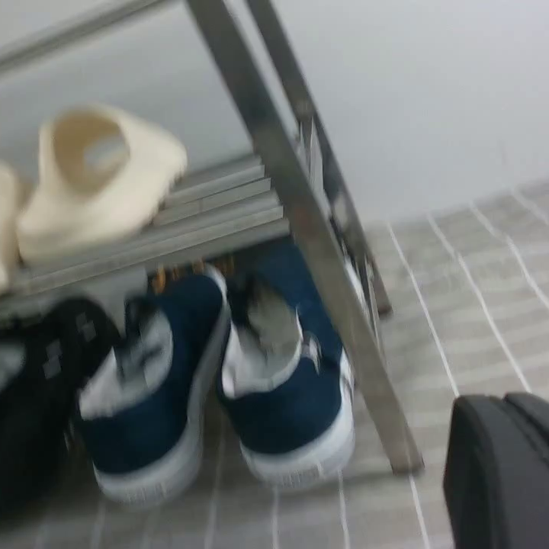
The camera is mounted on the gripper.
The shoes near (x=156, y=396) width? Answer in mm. Approximately 89mm
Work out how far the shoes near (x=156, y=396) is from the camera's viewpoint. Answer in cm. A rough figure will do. Approximately 45cm
